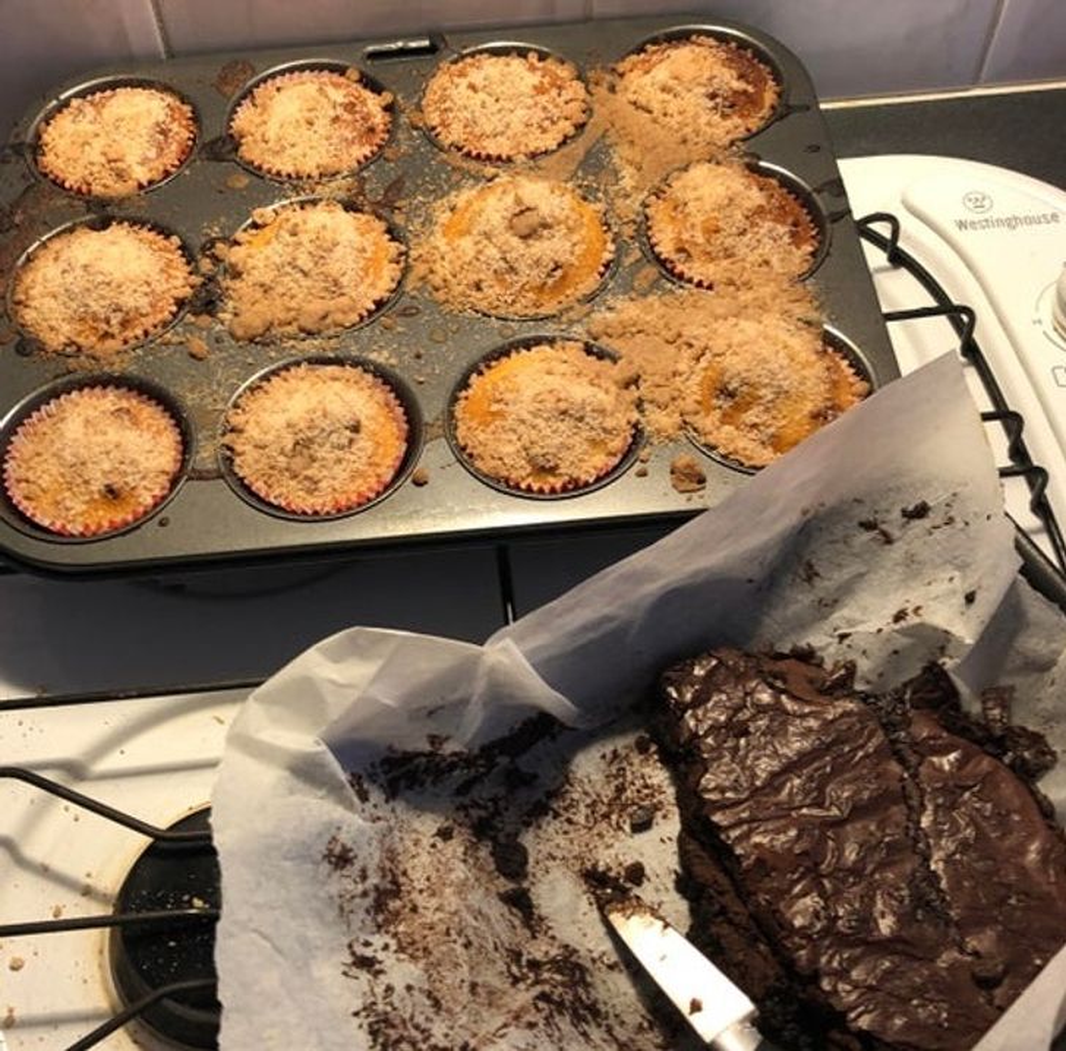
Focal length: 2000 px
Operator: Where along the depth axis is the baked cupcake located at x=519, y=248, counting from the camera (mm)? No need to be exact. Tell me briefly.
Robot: Roughly 759 mm from the viewpoint.
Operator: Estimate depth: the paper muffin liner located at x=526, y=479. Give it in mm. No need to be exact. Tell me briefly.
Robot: Estimated at 715 mm.
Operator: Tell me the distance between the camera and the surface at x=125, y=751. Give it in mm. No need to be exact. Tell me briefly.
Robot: The depth is 696 mm.
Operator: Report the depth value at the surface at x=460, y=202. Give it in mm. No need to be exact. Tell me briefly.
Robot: 780 mm from the camera.
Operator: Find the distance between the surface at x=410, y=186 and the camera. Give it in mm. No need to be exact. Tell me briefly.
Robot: The surface at x=410, y=186 sits about 784 mm away.
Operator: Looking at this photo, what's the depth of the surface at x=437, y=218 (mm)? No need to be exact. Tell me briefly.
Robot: Maybe 776 mm.
